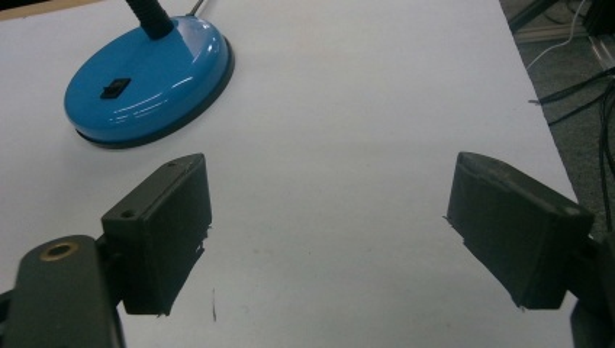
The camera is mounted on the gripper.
The camera is separated from the surface at [187, 60] by 23.8 centimetres.
The distance between the lens and the surface at [193, 57] is 23.8 centimetres.
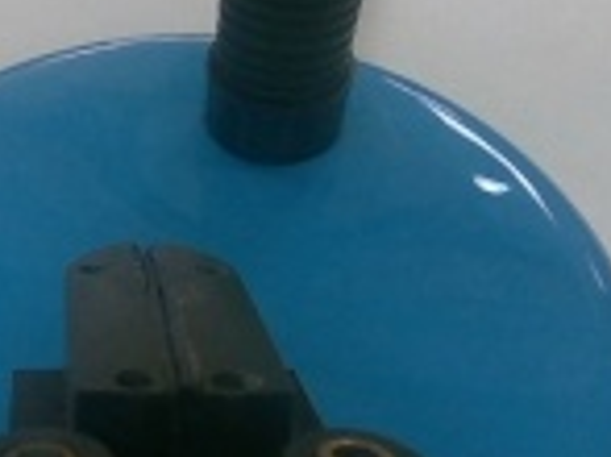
The camera is separated from the surface at [459, 317] by 14.4 centimetres.
The distance between the lens and the surface at [247, 10] is 14.6 centimetres.
